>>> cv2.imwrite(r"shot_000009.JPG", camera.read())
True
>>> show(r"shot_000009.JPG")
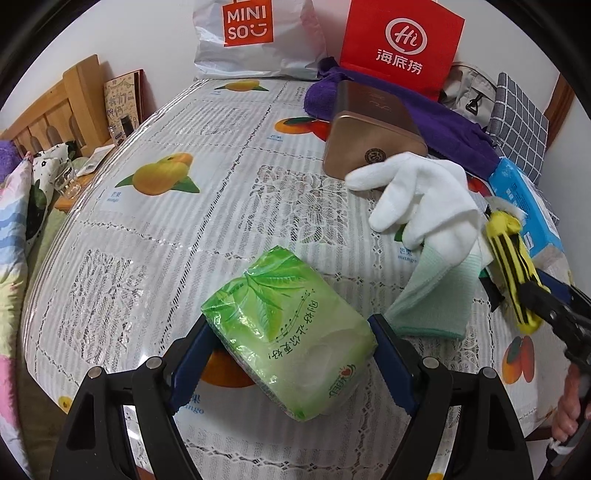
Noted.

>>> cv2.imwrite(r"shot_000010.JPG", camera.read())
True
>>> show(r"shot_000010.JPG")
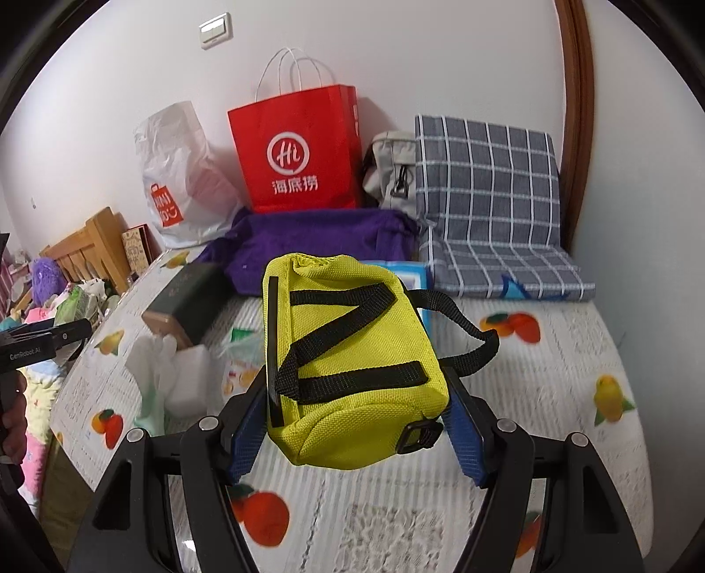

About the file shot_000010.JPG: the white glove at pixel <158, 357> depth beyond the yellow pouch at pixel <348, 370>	12.9 centimetres
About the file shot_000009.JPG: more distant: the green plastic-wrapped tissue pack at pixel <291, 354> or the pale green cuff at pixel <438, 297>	the pale green cuff
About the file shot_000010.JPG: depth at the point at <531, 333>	28.1 centimetres
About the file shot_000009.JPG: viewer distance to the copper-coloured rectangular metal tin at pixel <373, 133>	14.6 centimetres
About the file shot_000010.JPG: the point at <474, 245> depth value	40.9 centimetres
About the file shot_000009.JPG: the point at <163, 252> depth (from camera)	13.6 centimetres
